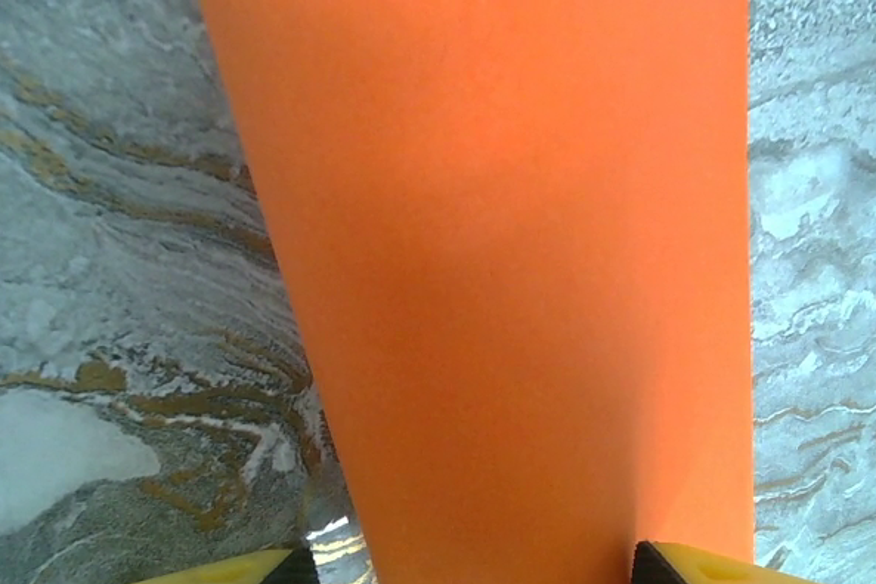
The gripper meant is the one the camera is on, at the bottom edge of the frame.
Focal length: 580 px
the orange paper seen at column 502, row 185 less than 3 cm from the end effector fingertips
Answer yes or no.
no
